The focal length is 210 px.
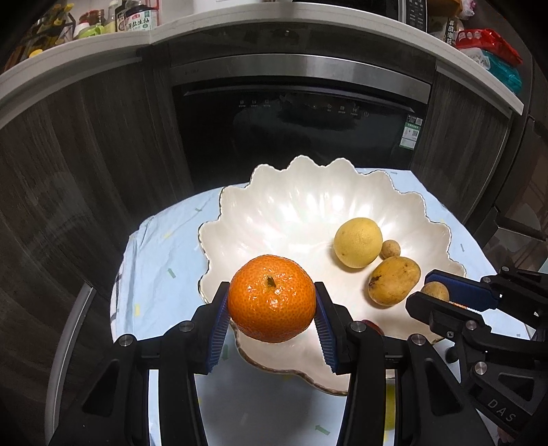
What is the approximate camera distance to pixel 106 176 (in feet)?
0.974

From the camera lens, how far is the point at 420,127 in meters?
0.348

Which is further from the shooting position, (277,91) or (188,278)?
(277,91)

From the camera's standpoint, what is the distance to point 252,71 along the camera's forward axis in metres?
0.336

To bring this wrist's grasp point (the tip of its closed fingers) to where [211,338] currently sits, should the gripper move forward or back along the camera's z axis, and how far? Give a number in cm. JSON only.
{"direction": "back", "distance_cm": 5.7}

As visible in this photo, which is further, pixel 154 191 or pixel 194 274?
pixel 154 191

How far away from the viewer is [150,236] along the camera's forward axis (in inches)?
10.44

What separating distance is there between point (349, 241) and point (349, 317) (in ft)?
0.440

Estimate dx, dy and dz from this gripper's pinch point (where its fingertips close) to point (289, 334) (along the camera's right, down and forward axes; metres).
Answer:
(0.009, 0.013, -0.039)

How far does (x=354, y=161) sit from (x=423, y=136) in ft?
0.634

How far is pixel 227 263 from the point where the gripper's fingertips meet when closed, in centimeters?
7.8

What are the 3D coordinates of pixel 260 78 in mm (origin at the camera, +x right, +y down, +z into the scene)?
(-21, -316, 347)

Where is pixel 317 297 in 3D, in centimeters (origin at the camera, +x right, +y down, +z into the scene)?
(2.4, 3.3, 10.2)

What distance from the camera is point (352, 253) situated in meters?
0.207

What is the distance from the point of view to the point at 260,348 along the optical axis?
13.5 centimetres

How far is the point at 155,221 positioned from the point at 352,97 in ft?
1.430

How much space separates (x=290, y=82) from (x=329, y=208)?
0.280m

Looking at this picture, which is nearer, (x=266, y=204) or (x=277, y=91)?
(x=266, y=204)

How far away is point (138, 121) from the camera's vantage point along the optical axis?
34.6cm

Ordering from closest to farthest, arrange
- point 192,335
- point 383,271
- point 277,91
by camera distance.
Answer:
point 192,335 → point 383,271 → point 277,91

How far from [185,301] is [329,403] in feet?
0.591

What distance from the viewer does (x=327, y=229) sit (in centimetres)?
27.6

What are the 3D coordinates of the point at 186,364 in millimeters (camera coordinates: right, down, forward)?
(-28, 43, 56)

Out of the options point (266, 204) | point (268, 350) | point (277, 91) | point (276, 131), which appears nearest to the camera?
point (268, 350)

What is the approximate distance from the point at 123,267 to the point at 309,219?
262 mm

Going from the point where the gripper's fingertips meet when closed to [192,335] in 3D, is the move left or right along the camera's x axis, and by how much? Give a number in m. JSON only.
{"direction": "left", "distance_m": 0.030}

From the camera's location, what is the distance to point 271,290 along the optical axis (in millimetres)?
91
